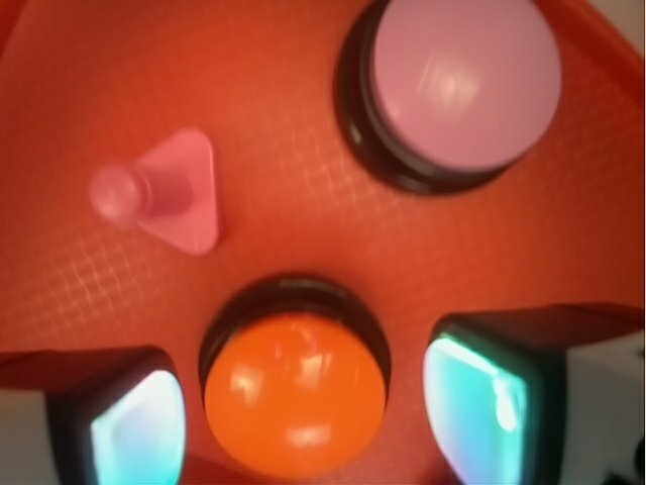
- Of the two, the surface at <514, 116> and the surface at <642, 231>, which one is farther back?
A. the surface at <514, 116>
B. the surface at <642, 231>
- B
- How far off is the surface at <623, 98> from whoever took this picture?
A. 9.3 cm
B. 13.7 cm
C. 20.2 cm
- B
- Depth estimate for the surface at <90, 126>, please.
A. 13.4 cm
B. 21.1 cm
- A
- Give me the depth of the surface at <184, 143>.
A. 2.9 cm
B. 12.2 cm
C. 5.9 cm
- B
- Checking: how far is the surface at <441, 46> from my camera right now?
A. 10.4 cm
B. 6.1 cm
- A
- Where along the depth axis is the surface at <358, 109>, counting from the camera?
A. 11.9 cm
B. 4.5 cm
C. 7.4 cm
- A
